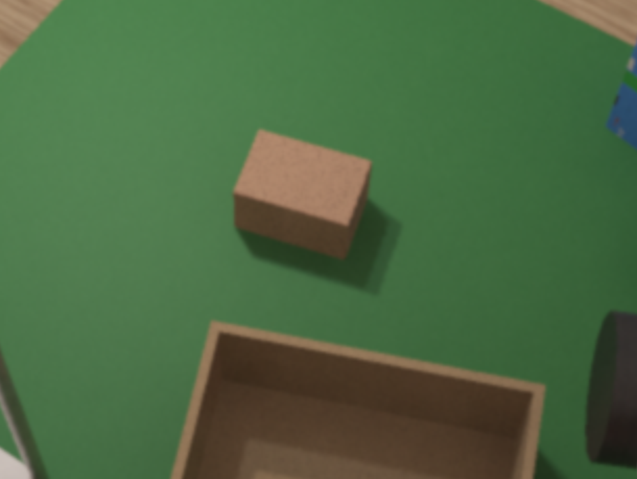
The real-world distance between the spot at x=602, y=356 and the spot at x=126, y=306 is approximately 32.2 cm.
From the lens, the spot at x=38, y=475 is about 88.0 cm away.
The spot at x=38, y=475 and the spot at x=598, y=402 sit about 33.7 cm from each other.
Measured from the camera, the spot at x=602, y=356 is 80.6 cm away.
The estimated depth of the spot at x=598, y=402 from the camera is 79.9 cm.
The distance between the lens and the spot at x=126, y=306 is 96.2 cm.
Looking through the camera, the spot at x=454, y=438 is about 92.1 cm away.
